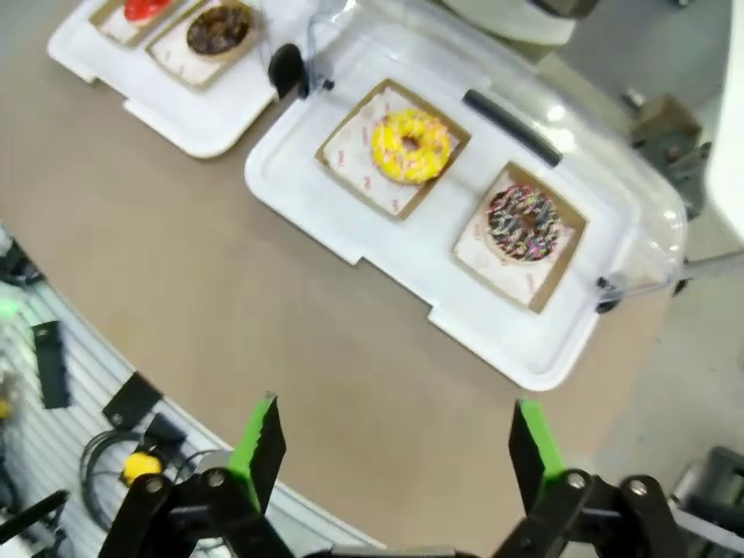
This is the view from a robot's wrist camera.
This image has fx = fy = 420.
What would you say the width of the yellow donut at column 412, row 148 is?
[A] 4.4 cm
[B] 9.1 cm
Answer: B
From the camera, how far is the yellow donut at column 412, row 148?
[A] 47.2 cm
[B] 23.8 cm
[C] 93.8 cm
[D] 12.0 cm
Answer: A
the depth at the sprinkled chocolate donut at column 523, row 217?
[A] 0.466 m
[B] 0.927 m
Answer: A
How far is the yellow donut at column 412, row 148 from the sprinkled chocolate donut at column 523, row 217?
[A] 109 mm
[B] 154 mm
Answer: B
